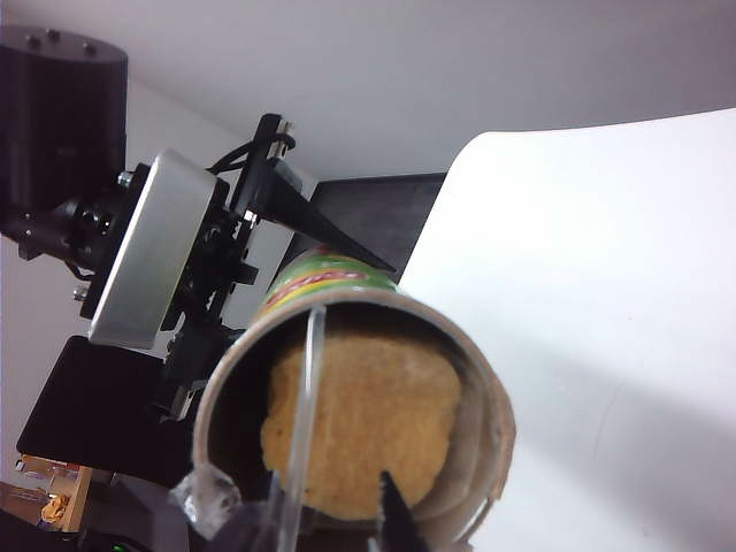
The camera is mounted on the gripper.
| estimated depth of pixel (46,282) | 242.5 cm |
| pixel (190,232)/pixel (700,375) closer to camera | pixel (190,232) |
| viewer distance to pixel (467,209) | 58.8 cm |
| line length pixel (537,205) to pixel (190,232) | 35.5 cm |
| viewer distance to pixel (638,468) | 30.0 cm |
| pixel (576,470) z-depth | 33.5 cm |
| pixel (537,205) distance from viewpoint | 48.1 cm |
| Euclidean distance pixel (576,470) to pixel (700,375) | 9.7 cm |
